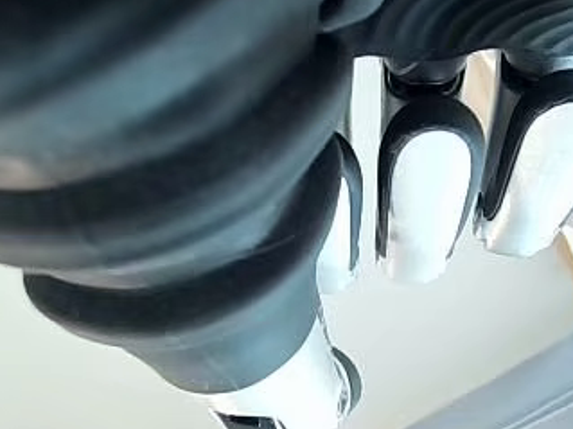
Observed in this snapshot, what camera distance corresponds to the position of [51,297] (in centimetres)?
6.4

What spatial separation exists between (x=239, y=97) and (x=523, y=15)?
4.7 cm

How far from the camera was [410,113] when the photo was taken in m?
0.090

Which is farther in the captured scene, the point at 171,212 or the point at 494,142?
the point at 494,142

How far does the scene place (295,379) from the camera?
3.31 inches

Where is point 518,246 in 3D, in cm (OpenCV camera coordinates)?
(5.0, 0.7, 11.2)

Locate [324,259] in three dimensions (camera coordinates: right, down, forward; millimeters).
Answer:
(6, 8, 90)

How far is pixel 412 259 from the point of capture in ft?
0.366

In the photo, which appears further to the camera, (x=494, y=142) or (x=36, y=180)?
(x=494, y=142)

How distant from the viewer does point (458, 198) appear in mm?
98

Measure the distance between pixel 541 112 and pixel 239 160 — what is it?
0.190ft

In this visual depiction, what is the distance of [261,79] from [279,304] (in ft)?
0.092

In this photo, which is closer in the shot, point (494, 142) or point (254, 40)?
point (254, 40)

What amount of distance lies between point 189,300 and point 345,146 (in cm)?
3.9

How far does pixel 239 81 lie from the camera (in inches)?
2.01

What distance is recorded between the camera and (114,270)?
0.057 m

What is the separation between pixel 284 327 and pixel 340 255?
0.023 meters

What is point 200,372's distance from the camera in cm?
7.1

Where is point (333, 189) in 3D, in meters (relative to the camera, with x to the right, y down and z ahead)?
(0.006, -0.003, 0.072)

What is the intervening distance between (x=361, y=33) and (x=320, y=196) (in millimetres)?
25

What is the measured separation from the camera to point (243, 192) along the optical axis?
0.055 m
